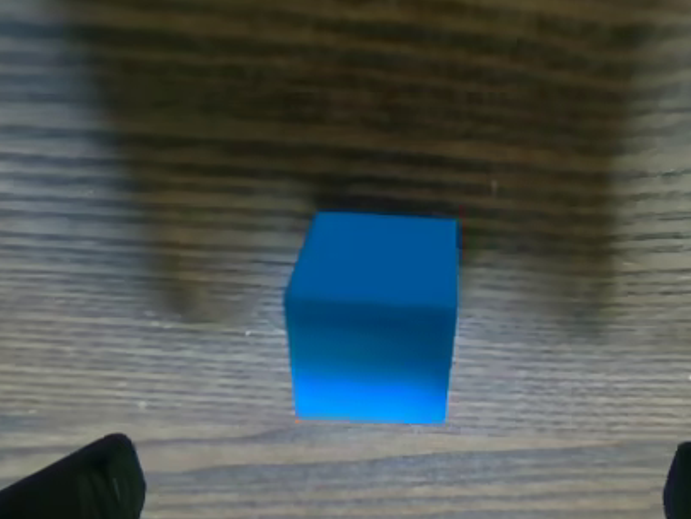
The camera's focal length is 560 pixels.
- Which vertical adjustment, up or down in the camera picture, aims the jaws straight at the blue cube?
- up
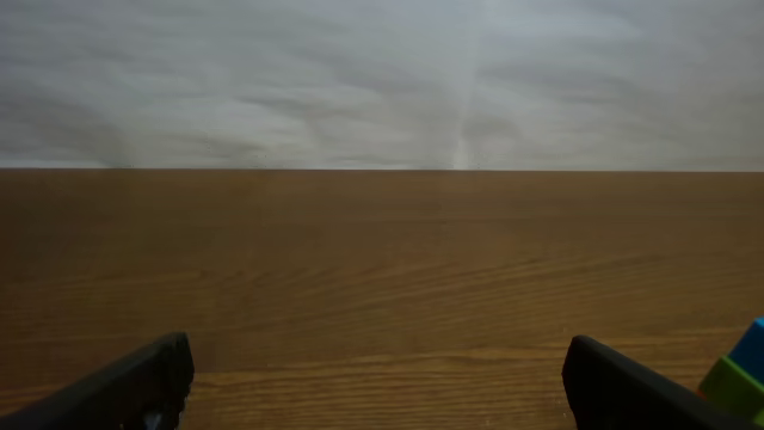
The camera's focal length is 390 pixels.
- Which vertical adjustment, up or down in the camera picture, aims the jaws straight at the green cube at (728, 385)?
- down
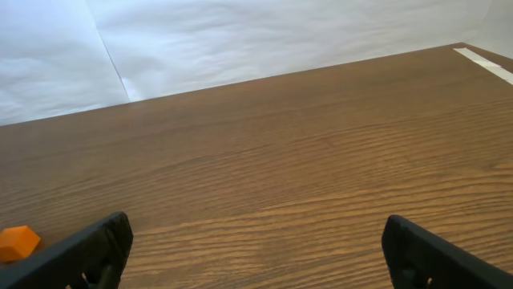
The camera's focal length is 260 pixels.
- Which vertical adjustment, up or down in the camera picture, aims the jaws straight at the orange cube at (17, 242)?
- down
